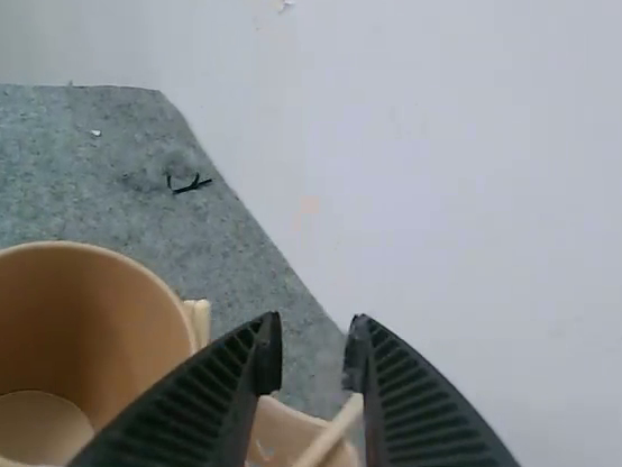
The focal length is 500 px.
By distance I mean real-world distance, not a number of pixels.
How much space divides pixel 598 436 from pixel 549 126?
0.661 ft

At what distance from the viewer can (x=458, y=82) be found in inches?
13.12

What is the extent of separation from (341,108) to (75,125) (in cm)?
23.6

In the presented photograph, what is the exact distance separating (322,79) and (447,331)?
0.22 metres

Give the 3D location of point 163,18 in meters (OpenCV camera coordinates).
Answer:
(-0.147, -0.214, 0.509)

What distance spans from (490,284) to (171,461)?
306mm

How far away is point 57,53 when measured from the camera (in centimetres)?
64.9

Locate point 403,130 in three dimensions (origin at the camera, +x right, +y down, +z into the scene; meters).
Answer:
(0.067, -0.075, 0.365)

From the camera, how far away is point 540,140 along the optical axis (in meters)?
0.31

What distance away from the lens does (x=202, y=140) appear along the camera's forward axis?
507 millimetres

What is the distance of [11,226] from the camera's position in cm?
35.8

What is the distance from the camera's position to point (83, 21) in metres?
0.60

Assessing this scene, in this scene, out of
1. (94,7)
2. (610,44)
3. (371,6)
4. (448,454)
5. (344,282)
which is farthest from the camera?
(94,7)

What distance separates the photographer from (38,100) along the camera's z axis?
0.45m

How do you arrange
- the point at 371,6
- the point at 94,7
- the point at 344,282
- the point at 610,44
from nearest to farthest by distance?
the point at 610,44 → the point at 371,6 → the point at 344,282 → the point at 94,7

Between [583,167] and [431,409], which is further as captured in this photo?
[583,167]

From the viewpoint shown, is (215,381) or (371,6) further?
(371,6)

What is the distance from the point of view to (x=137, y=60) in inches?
21.58

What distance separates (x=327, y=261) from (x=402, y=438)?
346 millimetres

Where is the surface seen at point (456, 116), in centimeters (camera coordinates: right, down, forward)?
(9.8, -7.9, 33.9)

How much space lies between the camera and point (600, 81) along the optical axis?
0.28 meters

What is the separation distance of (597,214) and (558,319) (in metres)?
0.07
